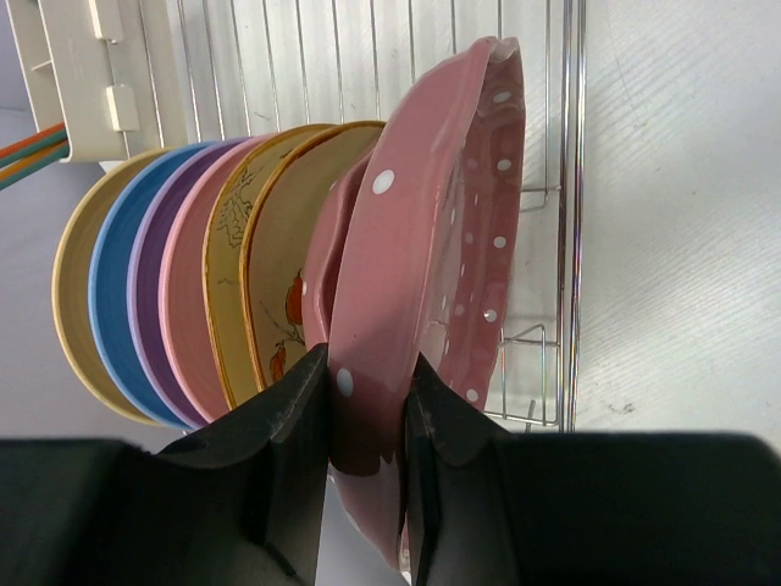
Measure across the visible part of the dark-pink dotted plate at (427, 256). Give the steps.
Physical size ≈ 13.0 cm
Opposite edges: (382, 553), (458, 56)
Size in the image = √((458 − 382)² + (553 − 56)²) = 503 px
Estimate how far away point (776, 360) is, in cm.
30.1
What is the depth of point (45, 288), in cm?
43.0
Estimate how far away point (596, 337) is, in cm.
34.4
